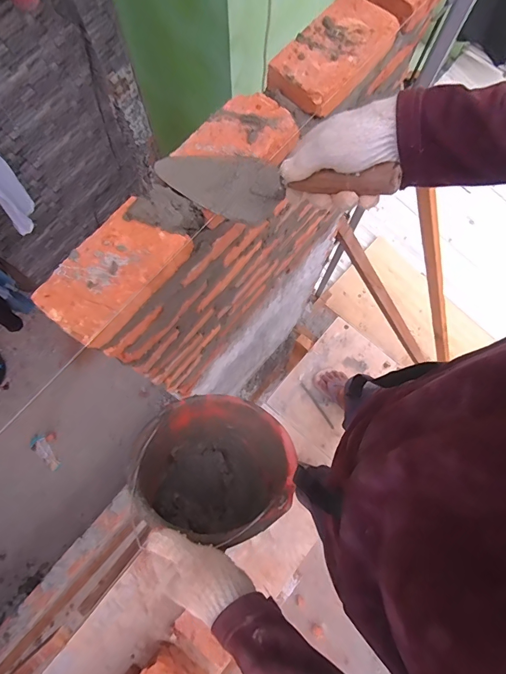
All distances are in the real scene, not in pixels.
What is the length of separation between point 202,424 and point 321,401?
725mm

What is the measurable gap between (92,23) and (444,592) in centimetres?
214.1

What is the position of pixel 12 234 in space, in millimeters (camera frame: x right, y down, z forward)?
(-1266, -539, 2032)

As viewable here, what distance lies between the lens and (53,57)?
1.650m

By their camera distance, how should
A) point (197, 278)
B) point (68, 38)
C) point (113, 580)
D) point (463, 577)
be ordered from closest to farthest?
point (463, 577) → point (197, 278) → point (113, 580) → point (68, 38)

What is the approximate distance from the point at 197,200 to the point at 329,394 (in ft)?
3.127

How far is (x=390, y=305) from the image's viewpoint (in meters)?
1.759

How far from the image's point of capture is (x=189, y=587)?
39.8cm

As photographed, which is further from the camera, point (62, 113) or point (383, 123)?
point (62, 113)

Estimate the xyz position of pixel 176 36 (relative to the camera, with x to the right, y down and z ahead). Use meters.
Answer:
(-0.294, -1.151, 1.475)

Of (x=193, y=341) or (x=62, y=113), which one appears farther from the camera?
(x=62, y=113)

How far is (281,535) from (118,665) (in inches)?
23.38

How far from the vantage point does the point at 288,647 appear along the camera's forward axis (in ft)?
1.194

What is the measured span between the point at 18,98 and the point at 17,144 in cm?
20.0

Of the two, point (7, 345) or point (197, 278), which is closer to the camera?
point (197, 278)

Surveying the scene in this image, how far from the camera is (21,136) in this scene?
5.793 ft

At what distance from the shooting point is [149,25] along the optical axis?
1.520 m

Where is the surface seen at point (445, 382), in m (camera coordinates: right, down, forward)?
(0.145, 0.035, 0.291)

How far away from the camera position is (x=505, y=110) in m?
0.304

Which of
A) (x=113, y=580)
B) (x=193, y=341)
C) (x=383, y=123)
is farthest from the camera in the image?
(x=113, y=580)

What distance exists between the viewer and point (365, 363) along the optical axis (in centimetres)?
134.8

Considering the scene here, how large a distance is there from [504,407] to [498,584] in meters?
0.089

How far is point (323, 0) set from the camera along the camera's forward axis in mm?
1737
